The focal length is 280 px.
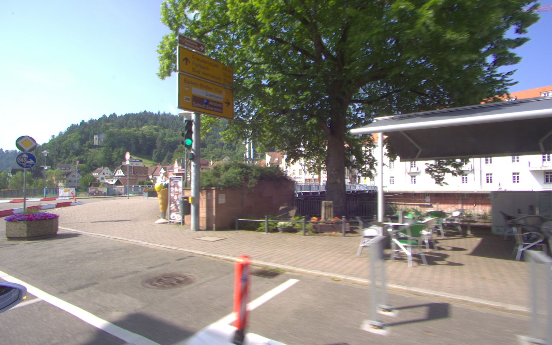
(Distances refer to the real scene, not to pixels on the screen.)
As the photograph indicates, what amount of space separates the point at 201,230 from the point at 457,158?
909cm

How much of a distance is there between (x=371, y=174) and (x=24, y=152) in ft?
45.8

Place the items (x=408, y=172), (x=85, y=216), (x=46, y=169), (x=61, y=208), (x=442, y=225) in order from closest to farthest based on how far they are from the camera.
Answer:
(x=442, y=225)
(x=85, y=216)
(x=61, y=208)
(x=46, y=169)
(x=408, y=172)

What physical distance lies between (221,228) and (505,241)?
861cm

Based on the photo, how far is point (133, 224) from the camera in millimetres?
10286

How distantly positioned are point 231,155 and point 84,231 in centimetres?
558

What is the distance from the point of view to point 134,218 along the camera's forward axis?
11648 millimetres

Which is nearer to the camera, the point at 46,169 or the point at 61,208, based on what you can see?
the point at 61,208

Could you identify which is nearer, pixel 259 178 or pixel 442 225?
pixel 442 225

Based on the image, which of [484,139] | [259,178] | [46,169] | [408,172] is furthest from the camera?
[408,172]

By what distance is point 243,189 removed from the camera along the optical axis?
1047cm

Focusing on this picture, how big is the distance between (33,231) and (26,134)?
479 centimetres

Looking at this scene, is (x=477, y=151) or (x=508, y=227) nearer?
(x=508, y=227)

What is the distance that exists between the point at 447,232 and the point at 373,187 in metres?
51.5

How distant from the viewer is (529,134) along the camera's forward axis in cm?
749

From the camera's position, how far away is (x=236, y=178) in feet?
33.6

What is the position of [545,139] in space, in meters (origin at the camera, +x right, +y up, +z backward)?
(7.01, 0.97, -7.35)

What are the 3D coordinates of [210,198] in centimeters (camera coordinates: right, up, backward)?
(-218, -67, -940)

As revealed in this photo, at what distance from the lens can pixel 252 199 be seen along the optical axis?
10912 mm

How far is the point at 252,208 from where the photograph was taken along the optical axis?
10.9 metres

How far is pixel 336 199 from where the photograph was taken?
422 inches

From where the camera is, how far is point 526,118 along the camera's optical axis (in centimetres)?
446

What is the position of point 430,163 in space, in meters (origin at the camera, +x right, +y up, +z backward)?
(6.63, 0.59, -12.16)
